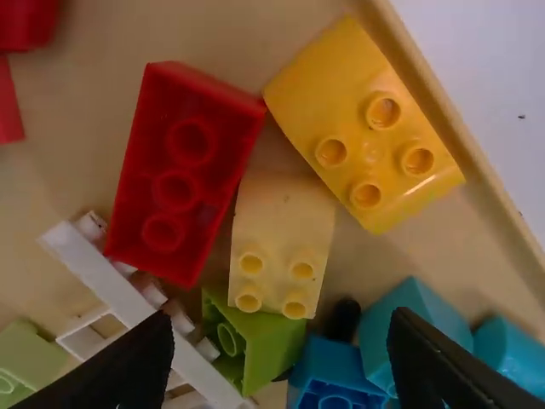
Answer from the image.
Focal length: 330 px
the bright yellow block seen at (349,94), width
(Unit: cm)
3cm

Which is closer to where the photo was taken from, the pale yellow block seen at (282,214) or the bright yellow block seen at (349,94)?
The bright yellow block

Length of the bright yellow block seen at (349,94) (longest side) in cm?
6cm

